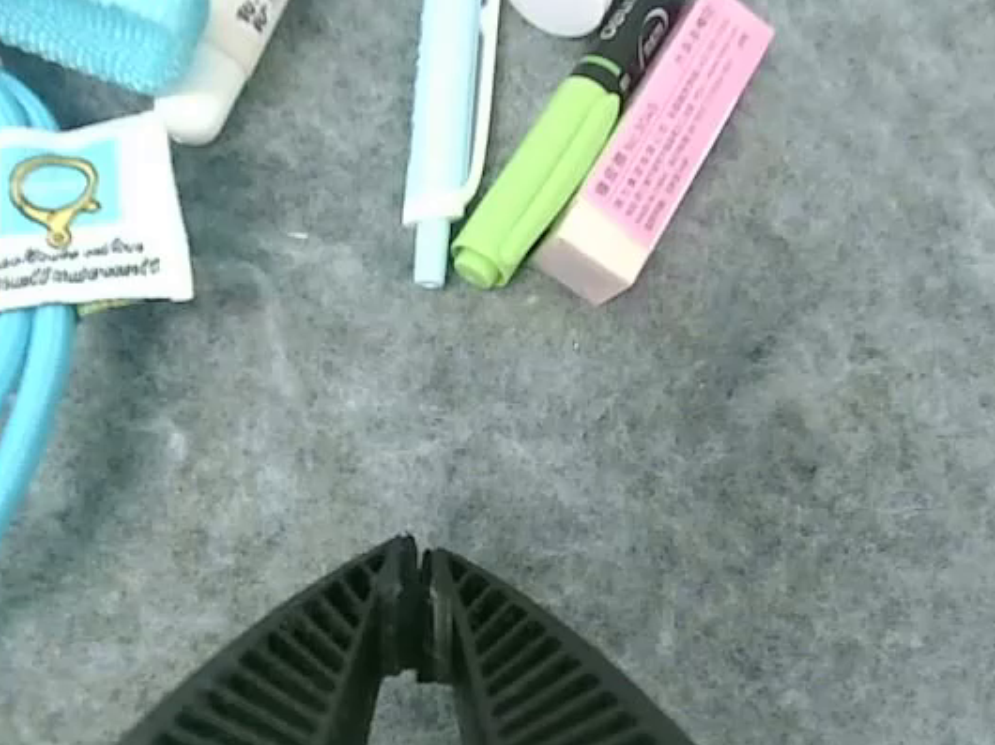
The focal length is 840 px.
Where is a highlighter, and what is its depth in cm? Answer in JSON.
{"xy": [554, 162], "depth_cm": 14.3}
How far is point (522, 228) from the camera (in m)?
0.140
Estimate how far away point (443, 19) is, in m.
0.144
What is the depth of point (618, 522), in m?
0.146
